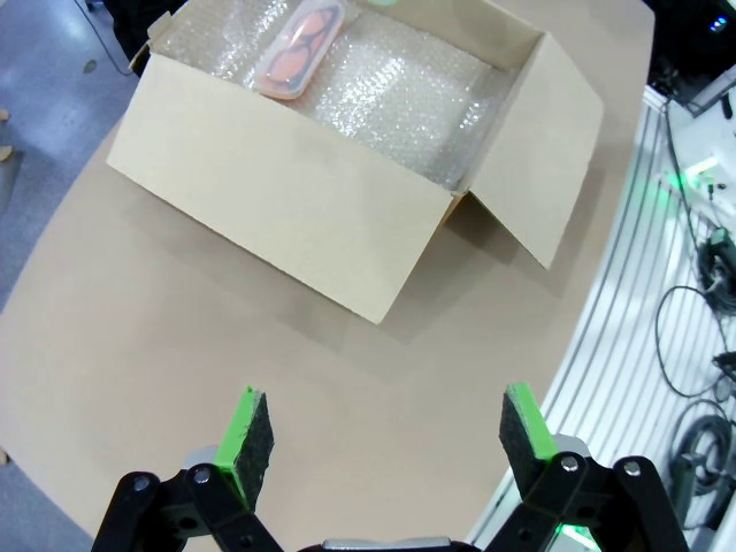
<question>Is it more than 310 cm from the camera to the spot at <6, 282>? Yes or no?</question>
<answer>no</answer>
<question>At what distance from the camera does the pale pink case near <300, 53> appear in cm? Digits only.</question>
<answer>42.8</answer>
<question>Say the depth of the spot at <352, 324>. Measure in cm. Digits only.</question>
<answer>40.7</answer>
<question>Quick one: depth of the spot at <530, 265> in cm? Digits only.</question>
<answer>43.3</answer>
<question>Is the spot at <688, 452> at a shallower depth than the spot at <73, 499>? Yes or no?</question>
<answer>no</answer>
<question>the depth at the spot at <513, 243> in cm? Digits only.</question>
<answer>43.6</answer>
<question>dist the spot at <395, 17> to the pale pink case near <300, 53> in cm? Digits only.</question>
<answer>14.6</answer>
